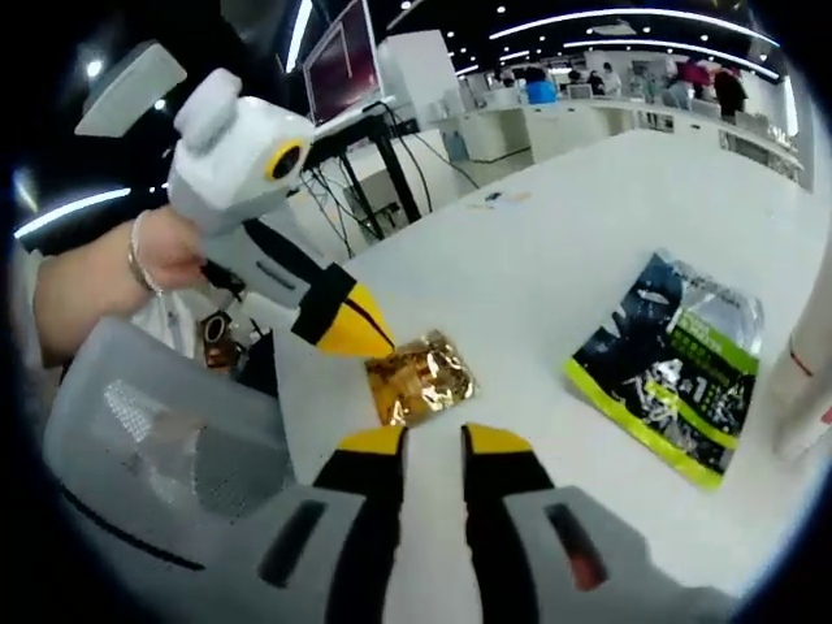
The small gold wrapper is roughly 62 mm across.
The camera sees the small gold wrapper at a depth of 166 mm.
